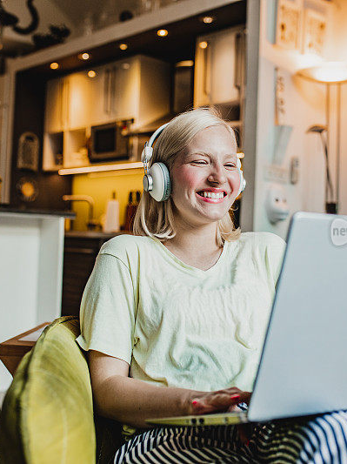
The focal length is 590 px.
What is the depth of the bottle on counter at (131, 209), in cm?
507.4
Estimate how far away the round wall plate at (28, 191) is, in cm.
580.9
